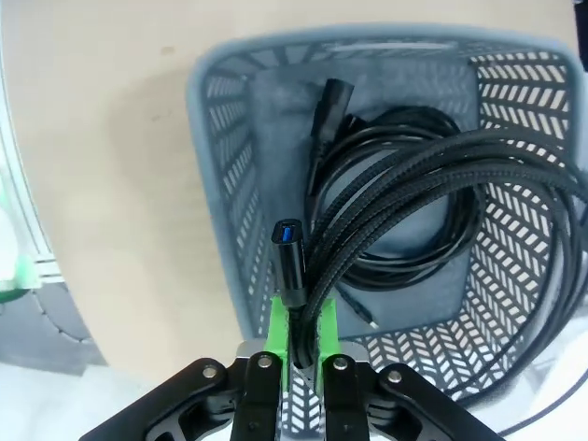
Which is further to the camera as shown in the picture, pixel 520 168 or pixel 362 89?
pixel 362 89

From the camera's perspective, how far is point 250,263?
0.707 ft

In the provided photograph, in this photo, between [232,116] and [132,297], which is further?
[132,297]

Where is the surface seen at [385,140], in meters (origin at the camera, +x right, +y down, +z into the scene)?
(0.067, -0.058, 0.237)

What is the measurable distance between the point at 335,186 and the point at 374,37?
0.146 m

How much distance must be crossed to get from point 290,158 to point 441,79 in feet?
0.473

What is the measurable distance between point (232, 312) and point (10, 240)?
1.486 feet

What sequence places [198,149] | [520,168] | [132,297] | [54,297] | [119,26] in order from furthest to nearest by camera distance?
[54,297] → [132,297] → [119,26] → [198,149] → [520,168]

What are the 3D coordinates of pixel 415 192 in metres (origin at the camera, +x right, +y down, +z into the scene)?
(0.042, -0.010, 0.113)

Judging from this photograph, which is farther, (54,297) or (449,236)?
(54,297)

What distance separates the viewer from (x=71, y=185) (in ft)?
0.920

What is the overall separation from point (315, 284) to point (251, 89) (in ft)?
0.594

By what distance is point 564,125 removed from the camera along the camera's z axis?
0.161 metres

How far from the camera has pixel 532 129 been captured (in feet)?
0.635

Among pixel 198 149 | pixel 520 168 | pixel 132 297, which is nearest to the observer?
pixel 520 168

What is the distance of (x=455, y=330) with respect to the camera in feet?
1.099

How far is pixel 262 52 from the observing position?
146 mm

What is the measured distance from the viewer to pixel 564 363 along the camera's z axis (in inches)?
18.96

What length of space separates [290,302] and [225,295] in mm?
224

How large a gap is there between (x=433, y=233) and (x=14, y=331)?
7.324 feet

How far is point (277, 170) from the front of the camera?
0.911ft

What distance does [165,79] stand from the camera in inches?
9.77

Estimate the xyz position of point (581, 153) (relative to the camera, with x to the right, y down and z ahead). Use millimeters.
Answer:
(182, -43, 157)
